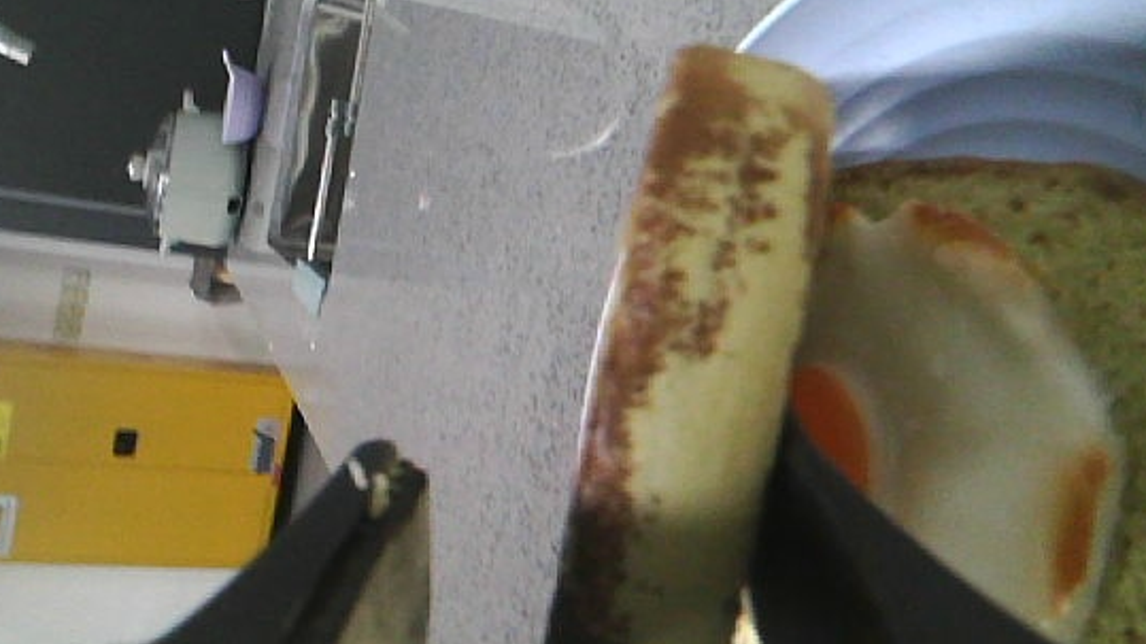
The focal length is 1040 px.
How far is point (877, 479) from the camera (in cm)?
17.0
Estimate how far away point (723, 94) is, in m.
0.100
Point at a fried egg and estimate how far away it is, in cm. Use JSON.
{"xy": [947, 402], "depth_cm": 16.0}
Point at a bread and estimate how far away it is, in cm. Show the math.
Pixel: (702, 379)
Opposite edges: (587, 397), (776, 436)
Apparent span = √((776 − 587)² + (436 − 397)²) = 193 px
Physical span ≈ 1.8 cm
Depth = focal length × physical span ÷ apparent span = 1040 × 1.8 ÷ 193 = 9.7 cm
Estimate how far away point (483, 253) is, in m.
0.484
